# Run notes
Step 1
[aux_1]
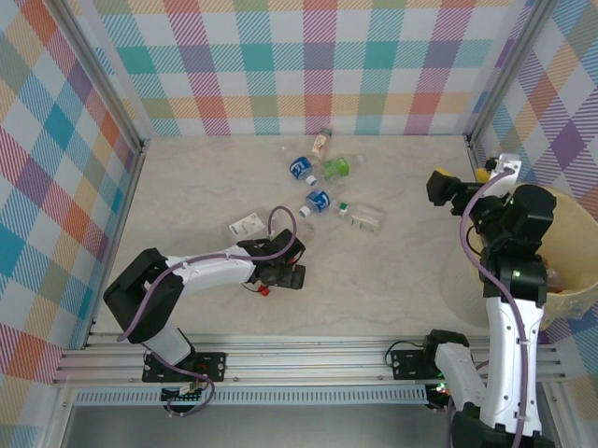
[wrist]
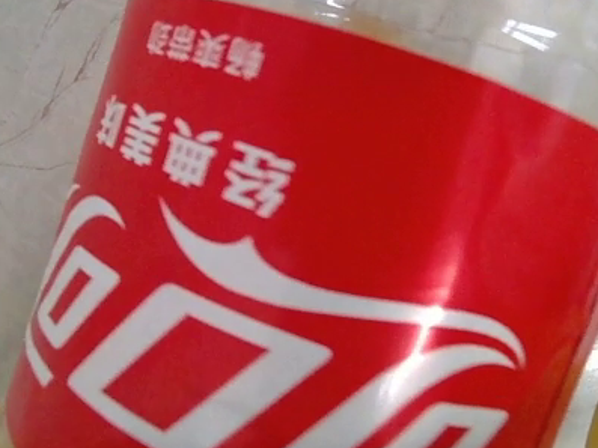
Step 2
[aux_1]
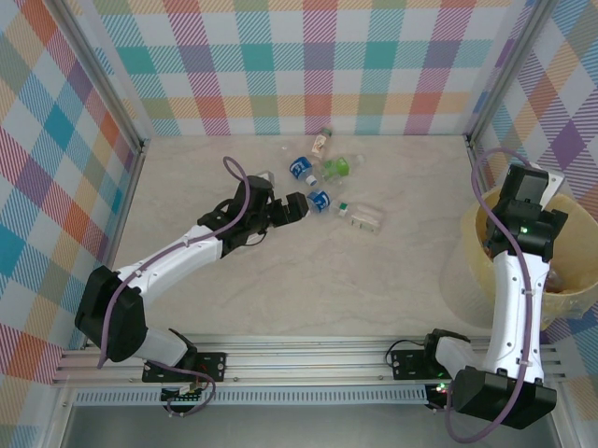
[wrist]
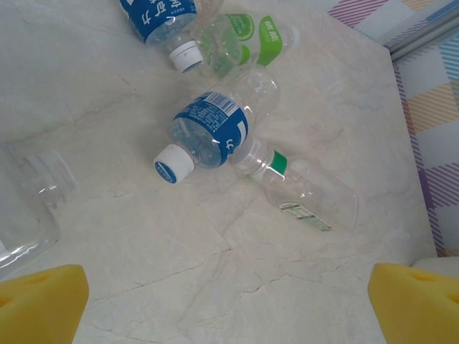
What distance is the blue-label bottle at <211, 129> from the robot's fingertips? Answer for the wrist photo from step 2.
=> Roughly 16.7 cm.
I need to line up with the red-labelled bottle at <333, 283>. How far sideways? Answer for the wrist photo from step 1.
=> 0.3 cm to the right to line up with the red-labelled bottle at <333, 283>.
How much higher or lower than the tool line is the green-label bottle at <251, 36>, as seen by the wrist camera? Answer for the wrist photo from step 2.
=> Looks like 7.2 cm up.
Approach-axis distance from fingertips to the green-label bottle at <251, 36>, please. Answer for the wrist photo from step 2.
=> The green-label bottle at <251, 36> is 27.8 cm ahead.
